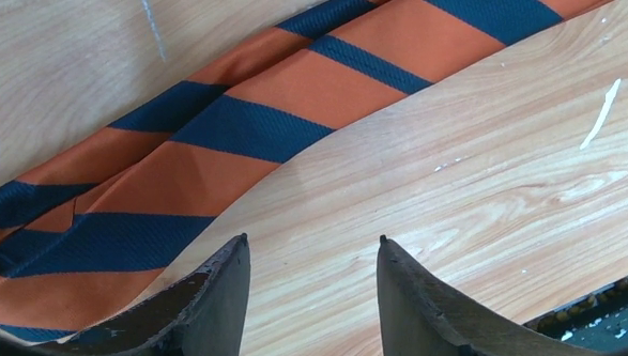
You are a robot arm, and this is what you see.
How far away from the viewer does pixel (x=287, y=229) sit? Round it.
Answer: 8 inches.
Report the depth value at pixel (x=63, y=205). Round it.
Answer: 6 inches.
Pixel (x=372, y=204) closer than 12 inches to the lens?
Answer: Yep.
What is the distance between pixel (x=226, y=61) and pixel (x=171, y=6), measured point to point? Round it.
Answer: 1 inch.
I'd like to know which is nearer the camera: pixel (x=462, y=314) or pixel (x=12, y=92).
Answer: Pixel (x=462, y=314).
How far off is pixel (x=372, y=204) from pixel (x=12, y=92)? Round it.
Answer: 6 inches.
